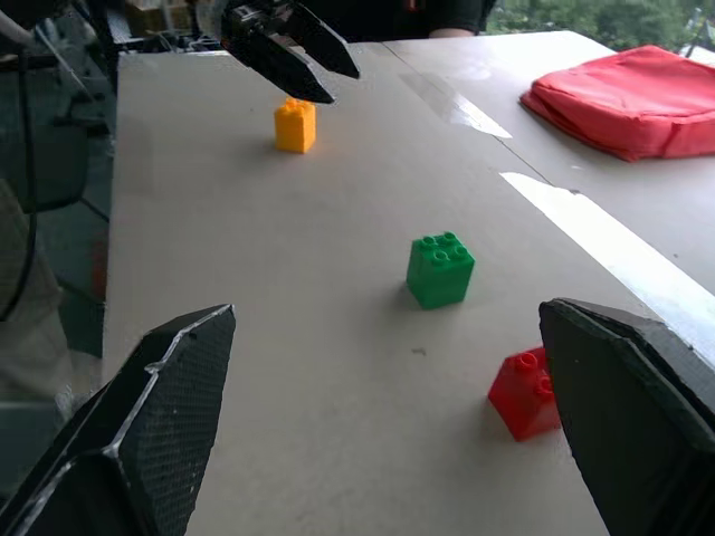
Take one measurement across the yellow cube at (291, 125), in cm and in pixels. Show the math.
Actual span ~ 4.2 cm
Edge pixels: (275, 125), (316, 125)
Apparent span = 316 - 275 = 41 px
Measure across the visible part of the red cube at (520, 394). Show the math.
Actual span ~ 4.4 cm
Edge pixels: (512, 355), (530, 439)
Apparent span = sqrt((530 - 512)**2 + (439 - 355)**2) = 86 px
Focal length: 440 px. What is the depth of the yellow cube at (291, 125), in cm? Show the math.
Depth = focal length * actual span / apparent span = 440 * 4.2 / 41 = 45.1 cm
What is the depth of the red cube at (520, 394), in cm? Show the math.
Depth = focal length * actual span / apparent span = 440 * 4.4 / 86 = 22.5 cm
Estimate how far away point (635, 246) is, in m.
0.35
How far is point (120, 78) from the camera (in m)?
0.55
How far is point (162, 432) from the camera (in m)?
0.07
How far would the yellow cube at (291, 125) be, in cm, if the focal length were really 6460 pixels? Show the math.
Depth = focal length * actual span / apparent span = 6460 * 4.2 / 41 = 661.8 cm
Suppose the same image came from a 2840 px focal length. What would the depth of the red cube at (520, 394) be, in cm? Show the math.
Depth = focal length * actual span / apparent span = 2840 * 4.4 / 86 = 145.3 cm
